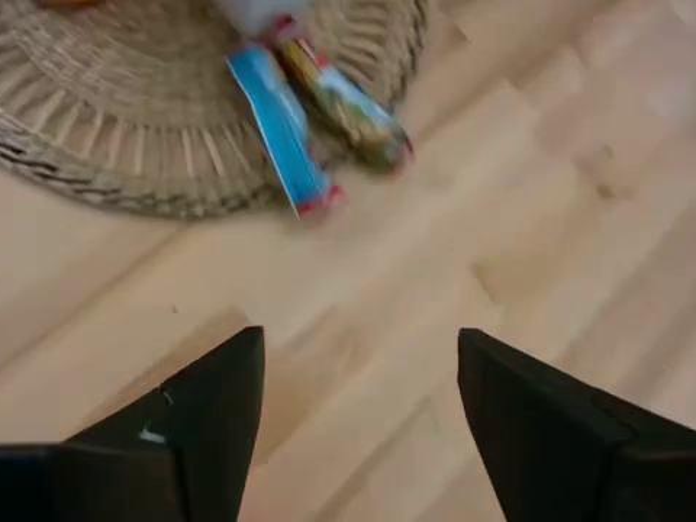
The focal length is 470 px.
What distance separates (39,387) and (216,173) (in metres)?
0.17

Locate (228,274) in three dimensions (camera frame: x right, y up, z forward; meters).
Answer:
(-0.078, -0.009, 0.300)

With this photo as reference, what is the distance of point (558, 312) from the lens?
350 mm

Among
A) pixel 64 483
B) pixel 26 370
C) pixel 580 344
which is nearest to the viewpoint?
pixel 64 483

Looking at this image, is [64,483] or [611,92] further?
[611,92]

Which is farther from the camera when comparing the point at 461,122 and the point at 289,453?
the point at 461,122

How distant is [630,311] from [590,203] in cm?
8.7

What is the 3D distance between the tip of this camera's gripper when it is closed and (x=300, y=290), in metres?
0.20

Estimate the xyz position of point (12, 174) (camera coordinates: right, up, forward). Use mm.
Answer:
(-212, 55, 281)

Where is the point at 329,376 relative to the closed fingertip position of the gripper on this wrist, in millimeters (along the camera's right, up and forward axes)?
(-15, -54, 191)

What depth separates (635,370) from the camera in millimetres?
353

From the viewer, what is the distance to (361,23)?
36.8 cm

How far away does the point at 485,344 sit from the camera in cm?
9.4

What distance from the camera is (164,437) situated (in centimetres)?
5.7

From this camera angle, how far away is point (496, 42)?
1.304 feet

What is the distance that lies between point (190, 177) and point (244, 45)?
102 mm

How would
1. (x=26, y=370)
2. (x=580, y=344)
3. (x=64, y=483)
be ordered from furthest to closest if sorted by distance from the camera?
1. (x=580, y=344)
2. (x=26, y=370)
3. (x=64, y=483)

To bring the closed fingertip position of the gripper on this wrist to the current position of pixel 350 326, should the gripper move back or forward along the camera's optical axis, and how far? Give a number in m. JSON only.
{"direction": "forward", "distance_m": 0.201}

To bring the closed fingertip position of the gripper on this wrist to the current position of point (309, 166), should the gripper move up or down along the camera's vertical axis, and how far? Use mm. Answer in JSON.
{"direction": "up", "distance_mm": 80}

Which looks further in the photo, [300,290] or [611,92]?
[611,92]

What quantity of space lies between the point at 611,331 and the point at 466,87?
216 mm

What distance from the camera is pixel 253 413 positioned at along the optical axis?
3.68 inches

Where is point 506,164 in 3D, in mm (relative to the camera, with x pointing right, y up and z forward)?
(122, 74, 371)

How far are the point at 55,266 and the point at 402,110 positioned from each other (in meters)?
0.26

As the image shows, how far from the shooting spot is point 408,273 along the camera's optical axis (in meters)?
0.33

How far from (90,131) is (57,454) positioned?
318 millimetres

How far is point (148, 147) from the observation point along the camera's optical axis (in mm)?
303
